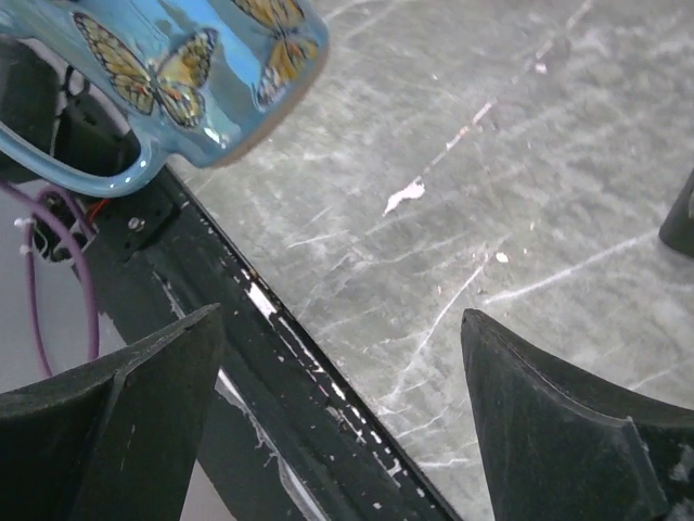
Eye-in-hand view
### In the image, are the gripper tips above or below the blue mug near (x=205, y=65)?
Below

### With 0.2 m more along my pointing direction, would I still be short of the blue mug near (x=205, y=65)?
No

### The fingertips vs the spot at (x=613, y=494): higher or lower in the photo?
Higher

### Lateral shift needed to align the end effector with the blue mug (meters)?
0.050 m left

